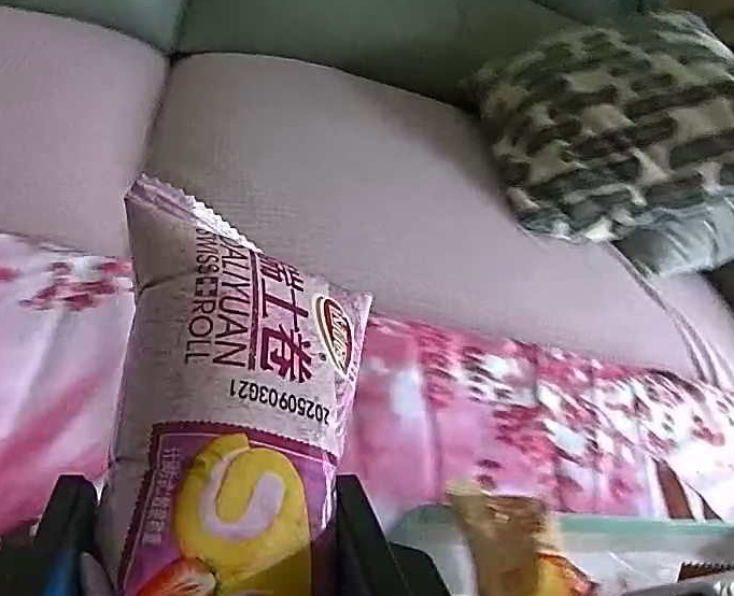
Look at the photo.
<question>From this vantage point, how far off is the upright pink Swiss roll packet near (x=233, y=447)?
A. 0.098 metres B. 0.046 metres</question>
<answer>A. 0.098 metres</answer>
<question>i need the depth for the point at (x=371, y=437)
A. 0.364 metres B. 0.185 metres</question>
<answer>A. 0.364 metres</answer>
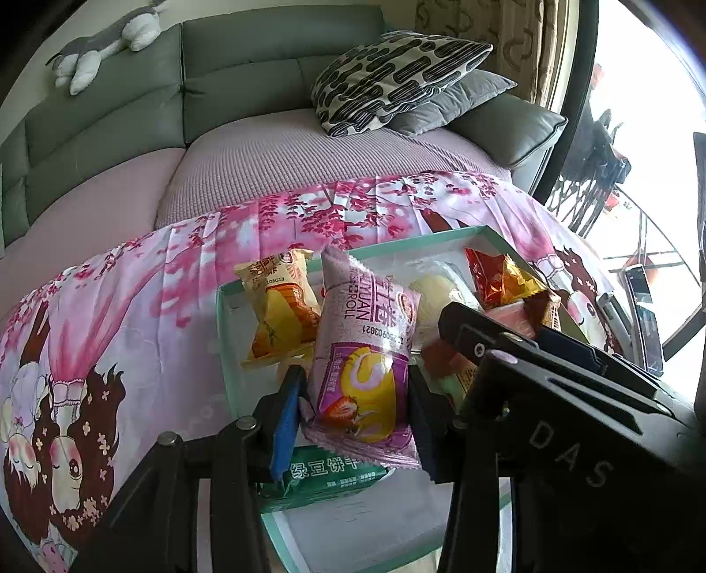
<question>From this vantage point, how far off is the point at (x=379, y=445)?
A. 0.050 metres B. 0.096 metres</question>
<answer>B. 0.096 metres</answer>
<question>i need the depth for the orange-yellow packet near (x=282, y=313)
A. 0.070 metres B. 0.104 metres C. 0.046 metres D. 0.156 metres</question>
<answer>D. 0.156 metres</answer>
